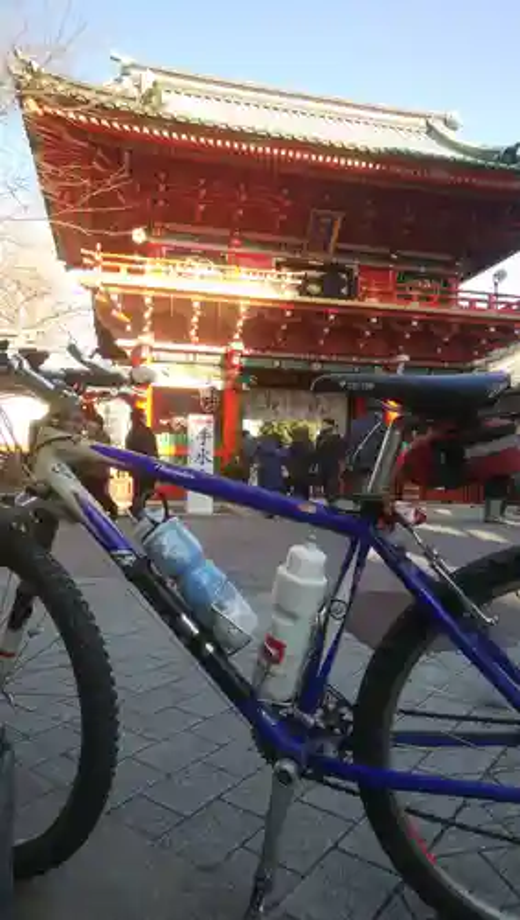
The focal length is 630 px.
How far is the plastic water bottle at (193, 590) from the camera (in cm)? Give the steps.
Edges: (145, 516), (248, 644)
Physical size ≈ 38.6 cm
Size in pixels = √((248 − 145)² + (644 − 516)²) = 164 px
Distance = focal length × physical size / size in pixels = 630 × 38.6 / 164 = 148.3 cm
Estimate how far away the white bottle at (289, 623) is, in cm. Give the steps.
Edges: (311, 542), (274, 703)
Physical size ≈ 37.3 cm
Size in pixels = √((311 − 274)² + (703 − 542)²) = 165 px
Distance = focal length × physical size / size in pixels = 630 × 37.3 / 165 = 142.4 cm
